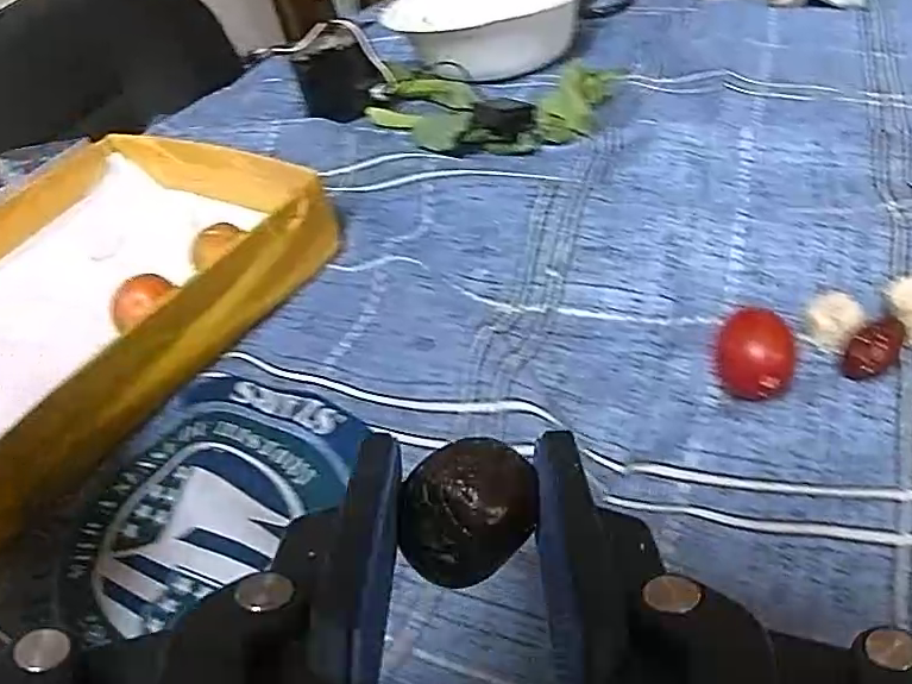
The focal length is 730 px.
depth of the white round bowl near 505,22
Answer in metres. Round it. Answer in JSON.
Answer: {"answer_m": 0.45}
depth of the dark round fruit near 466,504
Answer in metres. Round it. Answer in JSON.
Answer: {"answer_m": 0.11}
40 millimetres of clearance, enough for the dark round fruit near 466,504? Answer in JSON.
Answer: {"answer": true}
